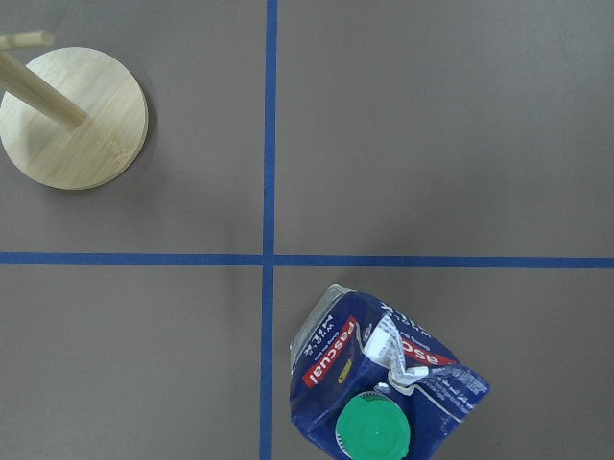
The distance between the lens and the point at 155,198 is 399 mm.
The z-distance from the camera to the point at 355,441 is 199 mm.
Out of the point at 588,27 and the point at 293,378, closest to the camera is the point at 293,378.
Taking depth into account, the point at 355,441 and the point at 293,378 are 83 mm apart.
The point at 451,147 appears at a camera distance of 411 mm.
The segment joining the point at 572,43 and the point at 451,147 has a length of 156 mm.
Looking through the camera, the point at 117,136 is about 389 mm away.
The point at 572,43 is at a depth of 421 mm.
